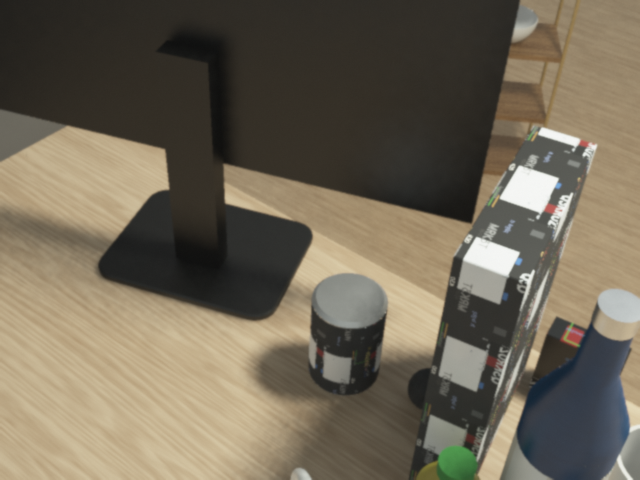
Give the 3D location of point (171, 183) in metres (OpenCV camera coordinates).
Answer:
(-0.161, -0.061, 0.905)

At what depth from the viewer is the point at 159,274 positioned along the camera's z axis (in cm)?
95.9

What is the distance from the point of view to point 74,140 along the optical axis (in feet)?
3.811

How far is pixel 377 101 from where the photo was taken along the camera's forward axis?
0.785m

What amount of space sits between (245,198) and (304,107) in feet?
0.944

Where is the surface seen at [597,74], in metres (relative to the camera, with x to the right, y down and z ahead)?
(1.018, -0.607, 3.072)

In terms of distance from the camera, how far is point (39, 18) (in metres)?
0.855

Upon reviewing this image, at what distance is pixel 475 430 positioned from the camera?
683mm

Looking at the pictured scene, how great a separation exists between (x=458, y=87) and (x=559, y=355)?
0.929 ft

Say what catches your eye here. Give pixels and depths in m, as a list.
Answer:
- can [346, 333]: 0.785 m
- bottle [579, 403]: 0.581 m

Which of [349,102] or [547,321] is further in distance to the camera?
[547,321]

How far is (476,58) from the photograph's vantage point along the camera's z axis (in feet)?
2.378

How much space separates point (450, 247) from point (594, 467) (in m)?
1.746

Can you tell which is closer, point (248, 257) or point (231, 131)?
point (231, 131)

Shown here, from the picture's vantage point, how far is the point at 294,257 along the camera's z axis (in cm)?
98.9

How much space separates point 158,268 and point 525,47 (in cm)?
167.3

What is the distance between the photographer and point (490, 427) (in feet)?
2.365

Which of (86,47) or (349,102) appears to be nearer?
(349,102)
